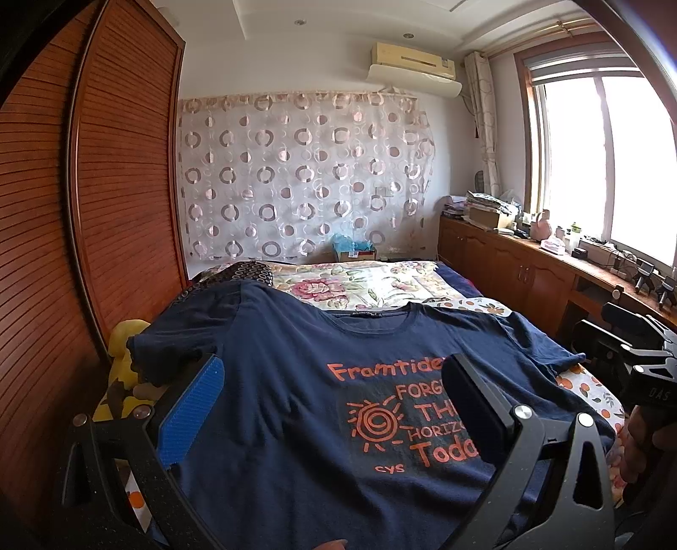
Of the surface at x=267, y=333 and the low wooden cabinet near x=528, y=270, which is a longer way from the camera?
The low wooden cabinet near x=528, y=270, by depth.

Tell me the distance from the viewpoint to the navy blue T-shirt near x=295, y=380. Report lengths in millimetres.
It's 300mm away.

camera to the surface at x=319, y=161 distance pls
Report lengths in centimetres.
It's roughly 195.2cm from the lens.

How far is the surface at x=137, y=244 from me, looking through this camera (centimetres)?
Depth: 77.0cm.

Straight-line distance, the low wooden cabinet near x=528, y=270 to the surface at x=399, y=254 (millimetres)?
It's about 1217mm.

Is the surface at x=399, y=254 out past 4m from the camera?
No.

